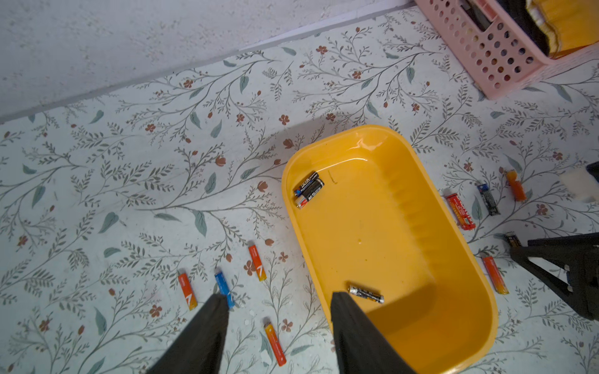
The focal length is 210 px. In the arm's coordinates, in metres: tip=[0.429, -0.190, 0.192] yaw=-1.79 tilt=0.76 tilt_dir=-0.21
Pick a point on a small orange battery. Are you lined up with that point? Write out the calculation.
Small orange battery: pixel (188, 292)
Spot straight below the gripper: (287, 270)
Gap right in the picture ≈ -0.123 m
Gap up in the picture ≈ -0.023 m
Picture right, in the arm's axes = (cos(yaw), sin(yaw)) = (cos(-1.79), sin(-1.79)) = (-0.217, -0.976)
Picture up, in the arm's axes = (-sin(yaw), cos(yaw)) = (0.976, -0.217)
Move = gap right × picture right + gap up × picture up = -0.123 × (-0.217, -0.976) + (-0.023) × (0.976, -0.217) = (0.004, 0.125) m
New position = tip + move = (0.429, -0.190) + (0.004, 0.125) = (0.433, -0.065) m
Distance to move = √(0.004² + 0.125²) = 0.125 m
Lined up (within 0.02 m)? 0.125 ≥ 0.02, so no
